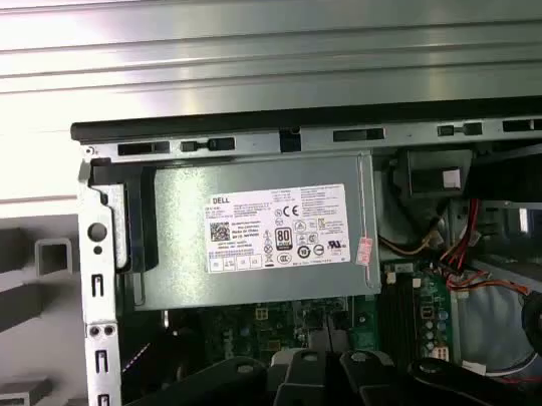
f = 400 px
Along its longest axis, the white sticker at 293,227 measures 7.6 cm.
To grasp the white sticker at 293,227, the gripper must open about 4.2 cm.
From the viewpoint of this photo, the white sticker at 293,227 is 21.5 cm away.
